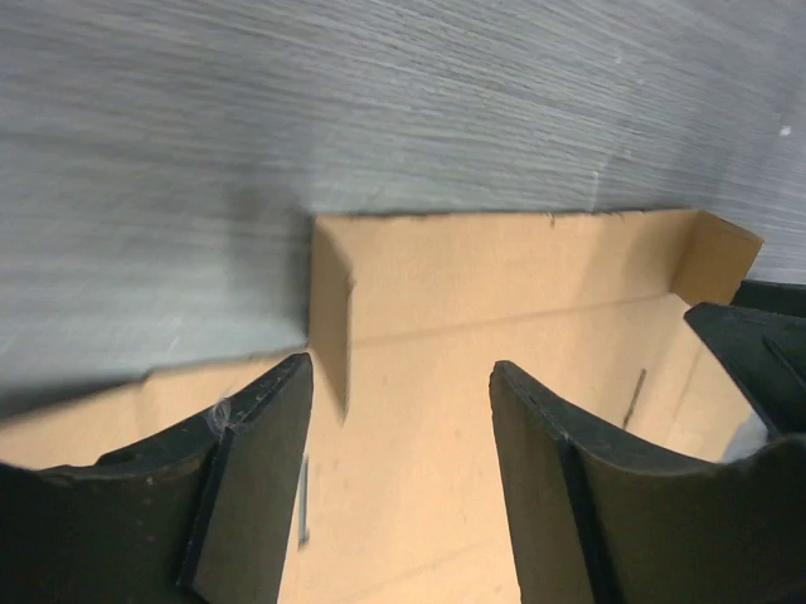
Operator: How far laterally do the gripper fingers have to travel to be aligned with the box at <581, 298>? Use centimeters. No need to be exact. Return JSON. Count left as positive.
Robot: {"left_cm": -11}
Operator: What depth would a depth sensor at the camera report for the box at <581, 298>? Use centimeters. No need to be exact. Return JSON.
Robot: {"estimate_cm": 29}
